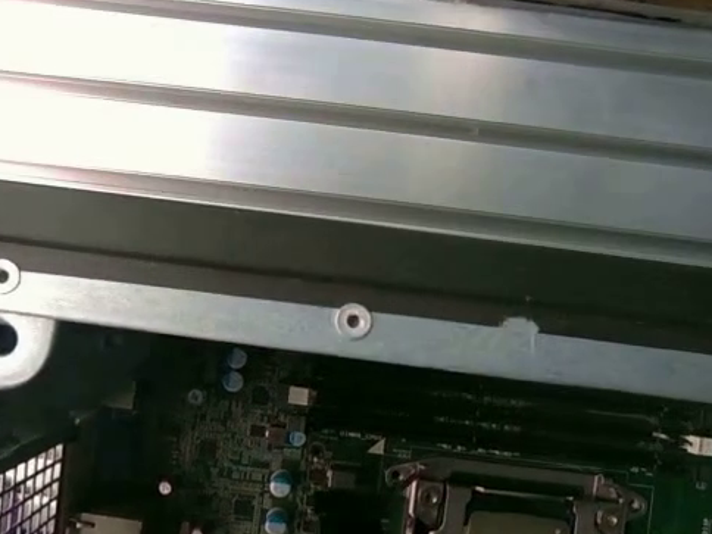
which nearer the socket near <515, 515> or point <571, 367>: point <571, 367>
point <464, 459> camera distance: 9.1 inches
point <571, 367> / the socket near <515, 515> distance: 6.5 inches
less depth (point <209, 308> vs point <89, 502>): point <209, 308>
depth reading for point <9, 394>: 3.8 inches
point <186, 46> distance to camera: 10.1 inches
